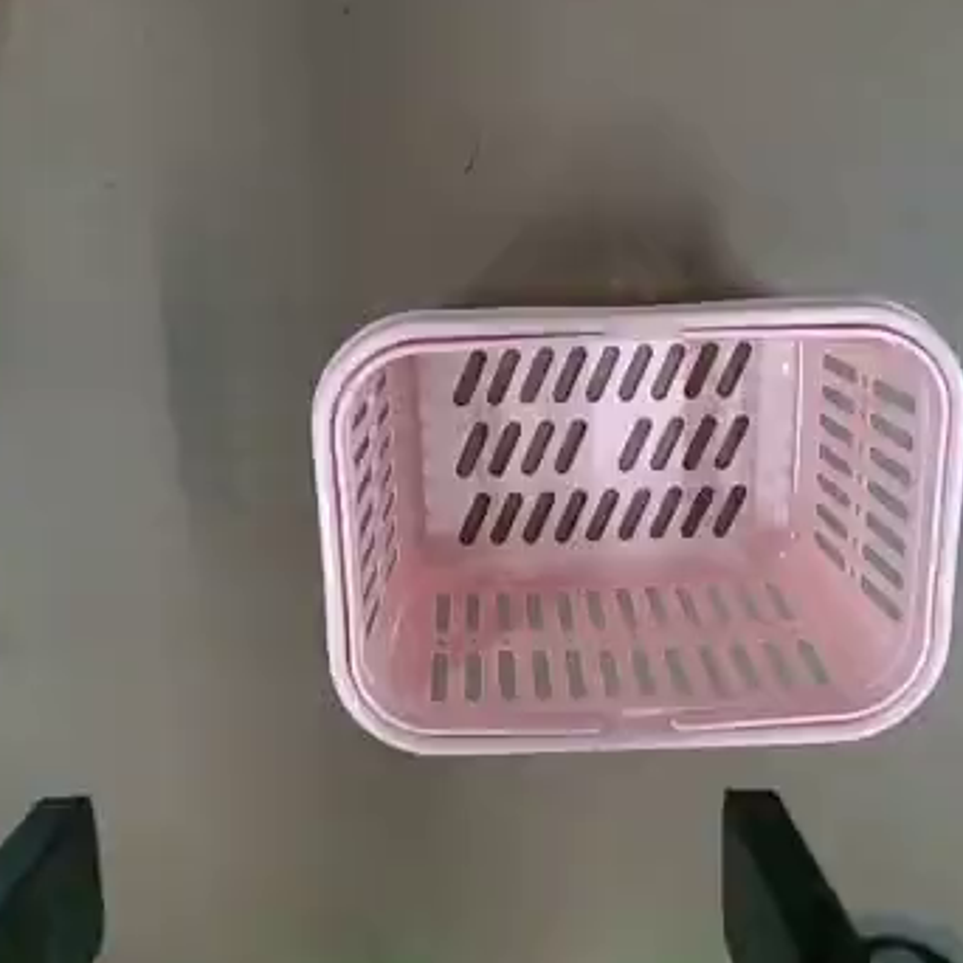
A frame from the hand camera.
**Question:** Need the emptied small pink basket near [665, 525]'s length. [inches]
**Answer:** 10.7in

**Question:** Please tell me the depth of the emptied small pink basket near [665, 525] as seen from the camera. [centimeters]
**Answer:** 62.3cm

